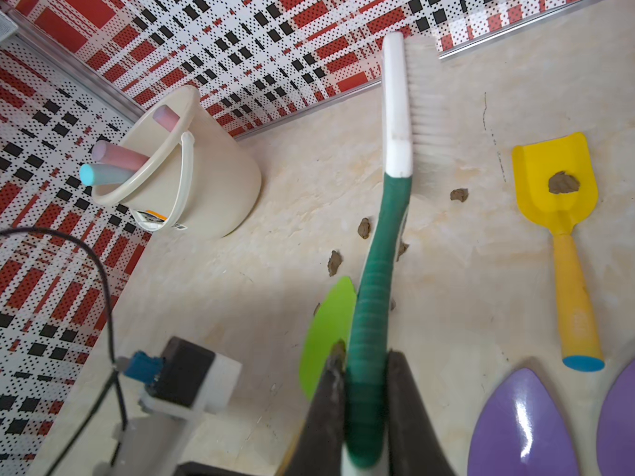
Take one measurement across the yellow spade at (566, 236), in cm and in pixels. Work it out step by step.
Actual size ≈ 20.0 cm
Opposite edges: (545, 141), (596, 370)
Size in pixels = √((596 − 545)² + (370 − 141)²) = 235 px
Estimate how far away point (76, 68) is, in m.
0.676
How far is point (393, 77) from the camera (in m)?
0.141
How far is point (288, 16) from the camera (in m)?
0.563
